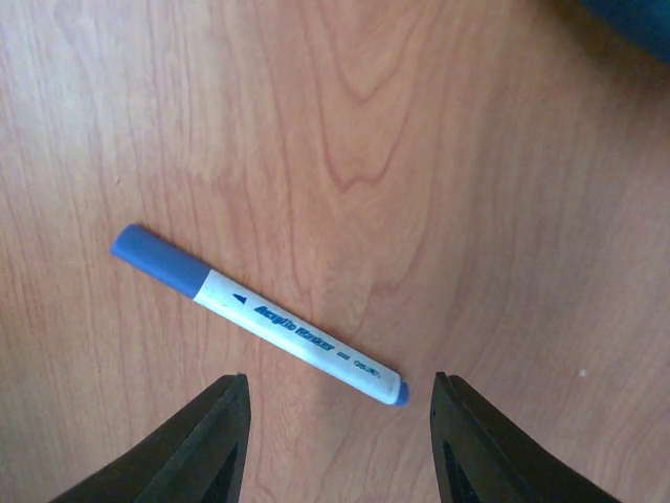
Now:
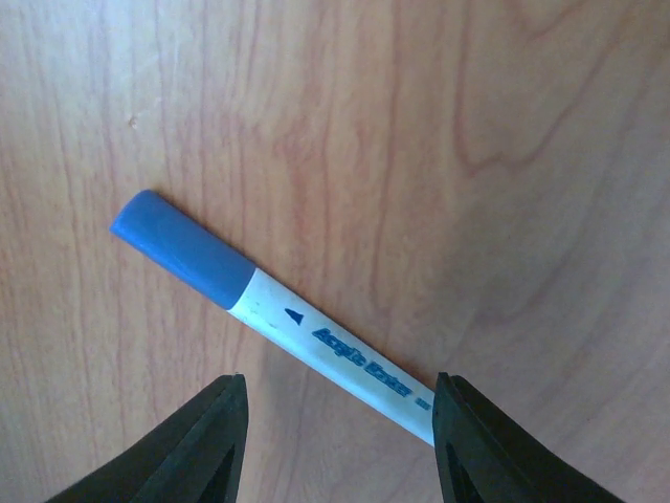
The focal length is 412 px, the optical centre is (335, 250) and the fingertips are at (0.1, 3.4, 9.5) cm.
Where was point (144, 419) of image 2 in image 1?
[144, 398]
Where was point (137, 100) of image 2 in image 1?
[121, 168]
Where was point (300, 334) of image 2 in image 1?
[245, 310]
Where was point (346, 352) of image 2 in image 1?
[280, 321]
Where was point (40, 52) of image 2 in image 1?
[58, 146]
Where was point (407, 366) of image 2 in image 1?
[332, 331]
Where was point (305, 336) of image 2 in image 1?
[248, 312]
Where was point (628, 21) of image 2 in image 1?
[418, 86]
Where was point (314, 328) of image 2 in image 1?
[255, 306]
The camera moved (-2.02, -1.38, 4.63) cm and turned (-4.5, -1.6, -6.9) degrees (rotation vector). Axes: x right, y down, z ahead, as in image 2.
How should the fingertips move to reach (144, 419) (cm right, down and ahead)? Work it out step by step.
Match in image 1: (144, 398)
Lens distortion: small
Without the rotation = (144, 398) rotated by (4.5, 1.6, 6.9) degrees = (148, 339)
Disparity in y = 339 - 419 = -80 px
Pixels from centre = 339 - 250 = 89 px
Depth = (focal length × move down - pixels from centre × move ahead) / disparity = (412 × (-1.38) - 89 × 4.63) / (-80) = (-568.56 - 412.07) / (-80) = -980.63 / (-80) = 12.3 cm
Right of the camera = (x - centre x) × depth / focal length = (144 - 335) × 12.3 / 412 = -5.7 cm
Down from the camera = (y - centre y) × depth / focal length = (419 - 250) × 12.3 / 412 = 5.0 cm
Offset = (right, down, depth) - fingertips = (-5.7, 5.0, 12.3) - (0.1, 3.4, 9.5) = (-5.8, 1.6, 2.8) cm
Between the fingers? no
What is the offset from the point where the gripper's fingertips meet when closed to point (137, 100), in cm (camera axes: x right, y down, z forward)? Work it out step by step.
Match in image 1: (121, 168)
Lens distortion: small
Without the rotation = (121, 168) rotated by (4.5, 1.6, 6.9) degrees = (144, 110)
Disparity in y = 110 - 100 = 10 px
Pixels from centre = 110 - 250 = -140 px
Depth = (focal length × move down - pixels from centre × move ahead) / disparity = (412 × (-1.38) - (-140) × 4.63) / 10 = (-568.56 - (-648.2)) / 10 = 79.64 / 10 = 8.0 cm
Right of the camera = (x - centre x) × depth / focal length = (137 - 335) × 8.0 / 412 = -3.8 cm
Down from the camera = (y - centre y) × depth / focal length = (100 - 250) × 8.0 / 412 = -2.9 cm
Offset = (right, down, depth) - fingertips = (-3.8, -2.9, 8.0) - (0.1, 3.4, 9.5) = (-3.9, -6.3, -1.5) cm
Between the fingers? no
